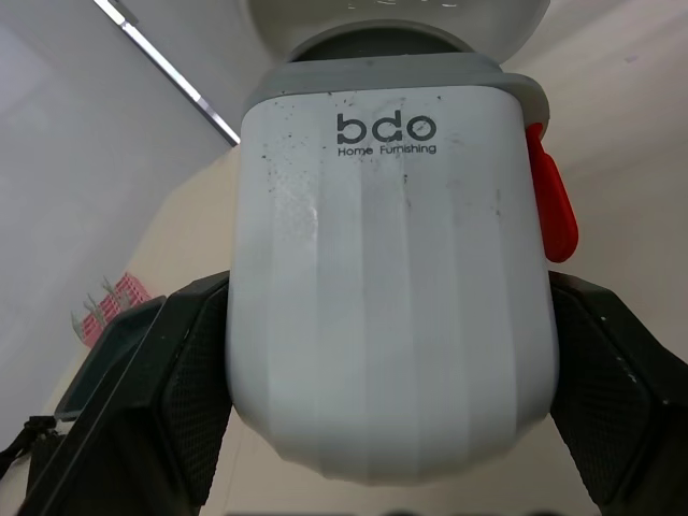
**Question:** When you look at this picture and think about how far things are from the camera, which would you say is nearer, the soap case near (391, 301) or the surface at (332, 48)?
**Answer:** soap case near (391, 301)

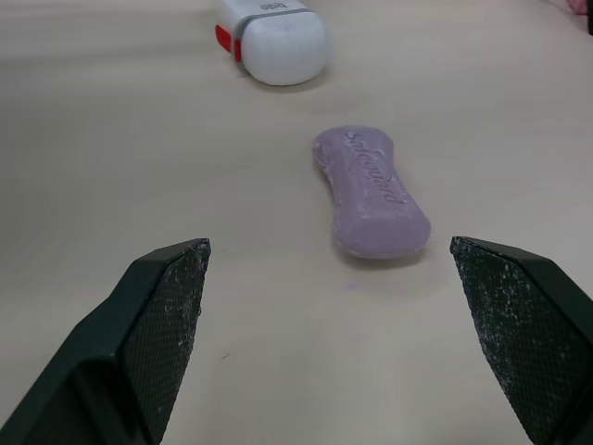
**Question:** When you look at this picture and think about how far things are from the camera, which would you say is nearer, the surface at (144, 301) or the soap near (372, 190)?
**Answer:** surface at (144, 301)

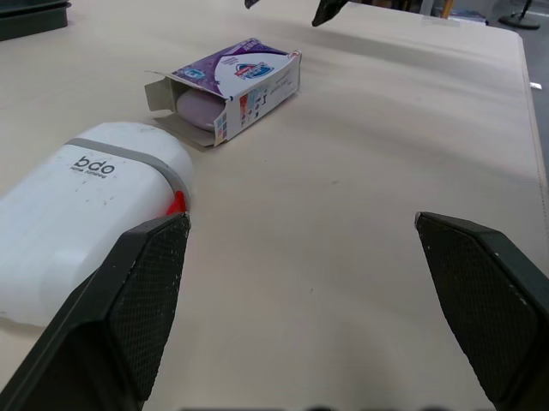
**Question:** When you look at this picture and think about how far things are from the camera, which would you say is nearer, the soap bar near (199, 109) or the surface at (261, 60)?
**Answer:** soap bar near (199, 109)

